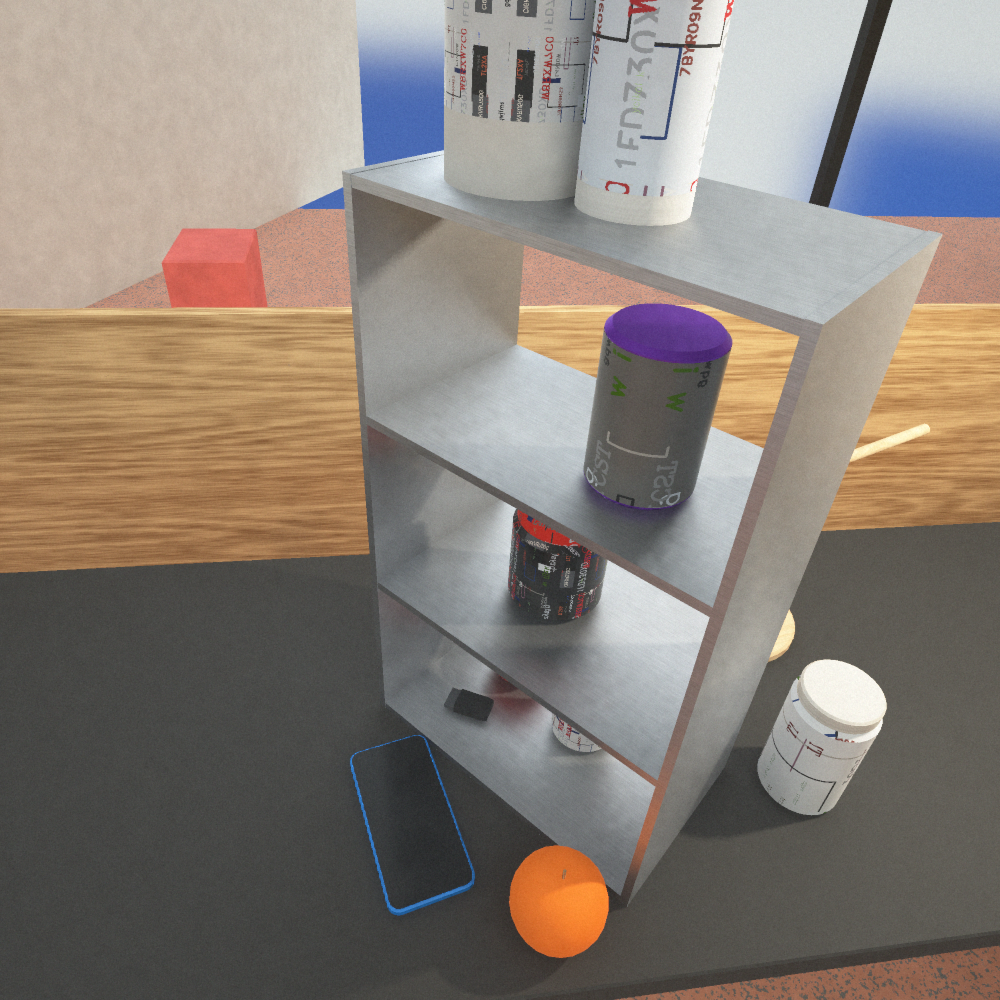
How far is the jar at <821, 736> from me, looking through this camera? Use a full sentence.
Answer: The distance from the camera to the jar at <821, 736> is 61.6cm.
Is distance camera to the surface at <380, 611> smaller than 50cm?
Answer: no
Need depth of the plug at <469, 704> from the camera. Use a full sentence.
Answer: The distance between the camera and the plug at <469, 704> comes out to 74.0cm.
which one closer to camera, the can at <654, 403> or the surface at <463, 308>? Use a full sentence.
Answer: Between the can at <654, 403> and the surface at <463, 308>, the lens is nearest to the can at <654, 403>.
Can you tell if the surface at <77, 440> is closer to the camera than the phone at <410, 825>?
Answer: no
